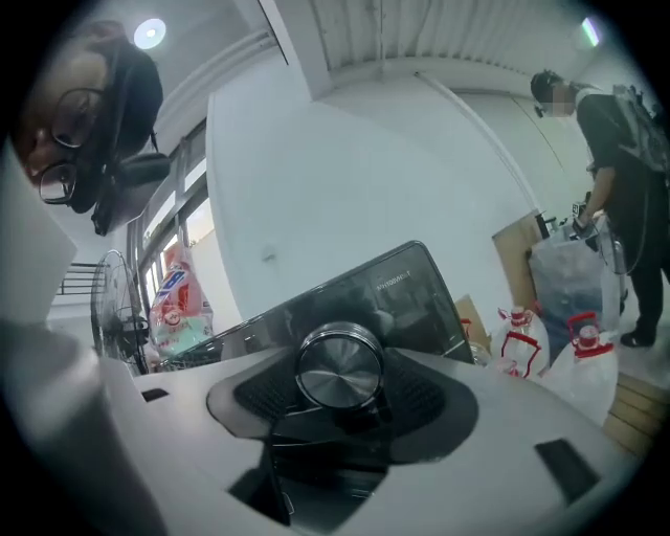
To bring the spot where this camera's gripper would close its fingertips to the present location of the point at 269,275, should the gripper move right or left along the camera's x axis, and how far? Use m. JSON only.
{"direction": "left", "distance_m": 0.447}

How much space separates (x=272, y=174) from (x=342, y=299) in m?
1.258

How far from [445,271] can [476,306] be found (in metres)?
0.315

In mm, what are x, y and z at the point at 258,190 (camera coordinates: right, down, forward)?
(-600, -600, 1017)

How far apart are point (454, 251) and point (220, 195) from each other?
1.804 metres

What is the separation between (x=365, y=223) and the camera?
90.5 centimetres

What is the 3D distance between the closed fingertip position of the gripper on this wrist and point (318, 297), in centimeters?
3.5

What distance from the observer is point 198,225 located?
1530 millimetres

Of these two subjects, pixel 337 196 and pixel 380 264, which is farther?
pixel 337 196

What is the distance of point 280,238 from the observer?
3.203ft

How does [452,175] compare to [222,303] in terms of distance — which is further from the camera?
[222,303]

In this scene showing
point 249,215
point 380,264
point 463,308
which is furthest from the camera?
point 249,215

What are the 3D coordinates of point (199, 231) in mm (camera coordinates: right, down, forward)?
(-1701, -476, 1519)

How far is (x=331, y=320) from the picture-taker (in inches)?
4.37

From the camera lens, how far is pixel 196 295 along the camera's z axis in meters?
0.247

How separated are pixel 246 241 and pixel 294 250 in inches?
15.40

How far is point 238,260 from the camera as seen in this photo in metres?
1.017

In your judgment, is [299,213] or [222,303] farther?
[222,303]

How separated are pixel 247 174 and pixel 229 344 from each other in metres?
1.402

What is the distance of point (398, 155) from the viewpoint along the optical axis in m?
0.891

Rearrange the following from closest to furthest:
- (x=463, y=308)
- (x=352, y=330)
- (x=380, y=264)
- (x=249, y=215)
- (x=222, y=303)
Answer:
(x=352, y=330)
(x=380, y=264)
(x=463, y=308)
(x=249, y=215)
(x=222, y=303)

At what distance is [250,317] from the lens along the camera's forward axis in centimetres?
97.1

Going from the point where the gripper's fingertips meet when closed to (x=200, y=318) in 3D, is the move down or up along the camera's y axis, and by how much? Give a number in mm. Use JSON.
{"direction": "down", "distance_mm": 41}

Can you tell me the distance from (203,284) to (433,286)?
6.929 ft

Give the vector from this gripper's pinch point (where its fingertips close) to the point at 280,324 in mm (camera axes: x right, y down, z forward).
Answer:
(-38, -12, 7)

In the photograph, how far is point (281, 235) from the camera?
3.201 feet

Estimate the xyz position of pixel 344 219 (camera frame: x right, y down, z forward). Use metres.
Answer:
(0.036, -0.311, 0.922)
